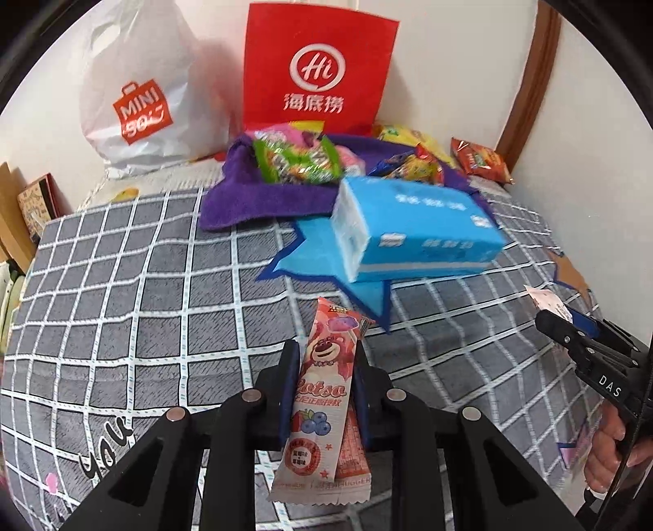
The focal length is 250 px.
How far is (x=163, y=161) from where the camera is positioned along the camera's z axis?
312 millimetres

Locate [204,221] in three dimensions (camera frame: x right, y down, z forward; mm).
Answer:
(-116, -61, 221)

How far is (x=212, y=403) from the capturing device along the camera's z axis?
0.127 metres

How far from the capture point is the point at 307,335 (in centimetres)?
16.7

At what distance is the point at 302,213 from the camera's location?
0.237 m

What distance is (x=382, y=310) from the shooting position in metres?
0.193

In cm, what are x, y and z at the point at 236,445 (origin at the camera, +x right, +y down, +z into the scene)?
(-2.3, 4.3, 5.4)

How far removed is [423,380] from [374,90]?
41.5cm

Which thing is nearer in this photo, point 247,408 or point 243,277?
point 247,408

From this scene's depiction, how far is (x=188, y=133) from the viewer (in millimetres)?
289

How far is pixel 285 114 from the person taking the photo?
1.107 ft

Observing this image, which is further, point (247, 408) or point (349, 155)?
point (349, 155)

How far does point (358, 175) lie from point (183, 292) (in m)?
0.197

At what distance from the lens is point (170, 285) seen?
179 millimetres

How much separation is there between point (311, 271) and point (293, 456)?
0.500 feet

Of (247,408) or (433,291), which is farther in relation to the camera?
(433,291)

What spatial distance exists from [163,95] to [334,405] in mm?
407

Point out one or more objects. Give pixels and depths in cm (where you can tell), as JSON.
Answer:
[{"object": "white Miniso bag", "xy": [143, 102]}, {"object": "purple cloth", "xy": [265, 196], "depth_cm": 21.6}, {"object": "long pink Lotso candy packet", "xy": [325, 392], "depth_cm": 9.2}, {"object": "blue tissue pack", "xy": [412, 229], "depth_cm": 17.6}, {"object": "grey checked bedspread", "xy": [143, 294], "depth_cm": 16.7}, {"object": "red paper bag", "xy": [318, 70], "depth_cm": 28.0}]
